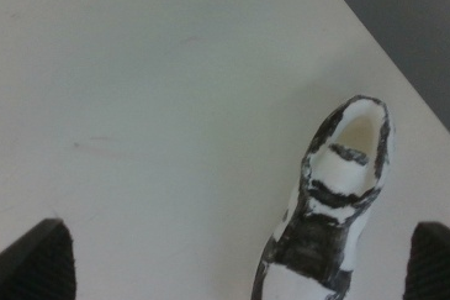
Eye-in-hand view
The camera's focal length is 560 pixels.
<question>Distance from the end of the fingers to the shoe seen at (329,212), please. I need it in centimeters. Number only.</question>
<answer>21.5</answer>
